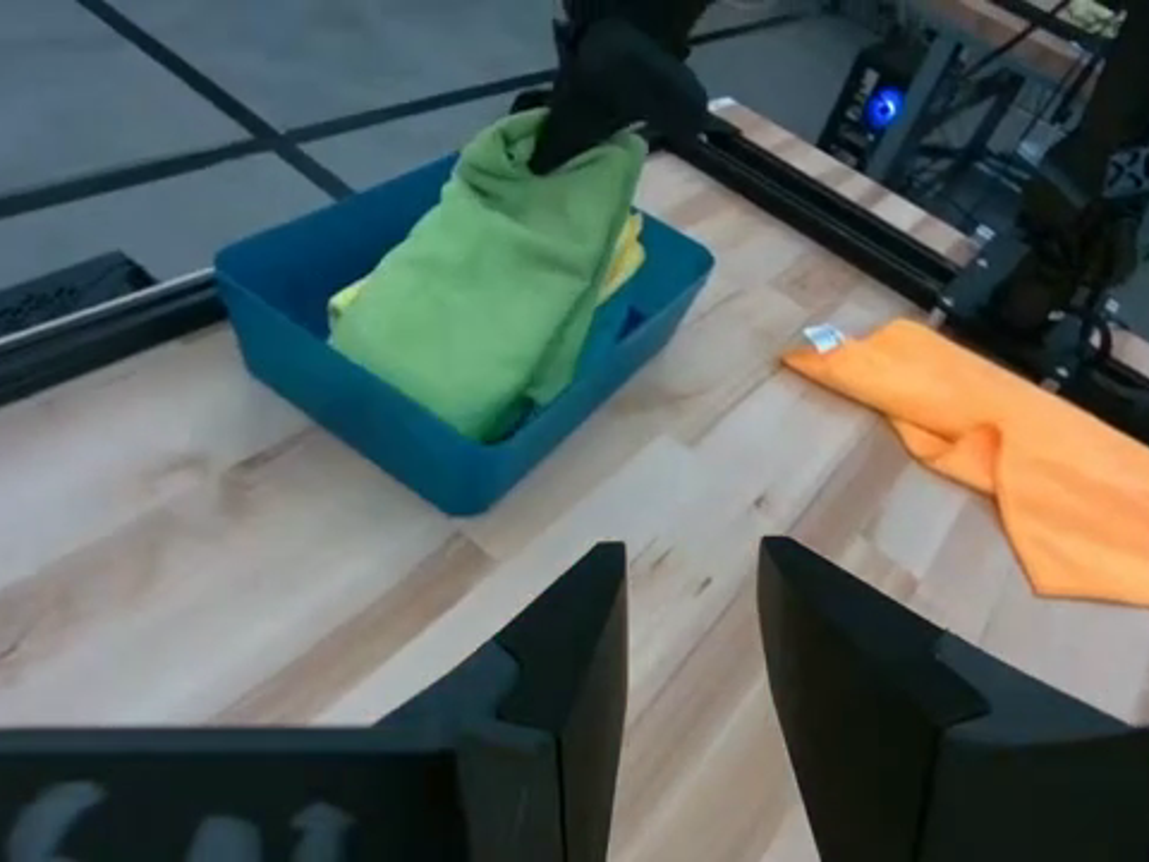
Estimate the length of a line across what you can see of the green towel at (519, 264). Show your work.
Physical size: about 10.5 cm
Endpoints: (436, 209), (592, 312)
Apparent size = sqrt((592 - 436)^2 + (312 - 209)^2) = 187 px
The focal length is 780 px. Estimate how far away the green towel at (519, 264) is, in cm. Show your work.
Distance from the camera = focal length * physical size / apparent size = 780 * 10.5 / 187 = 43.8 cm
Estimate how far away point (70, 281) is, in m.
0.769
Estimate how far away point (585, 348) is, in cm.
46.9
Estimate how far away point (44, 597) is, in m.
0.319
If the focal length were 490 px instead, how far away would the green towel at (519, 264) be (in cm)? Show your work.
Distance from the camera = focal length * physical size / apparent size = 490 * 10.5 / 187 = 27.5 cm
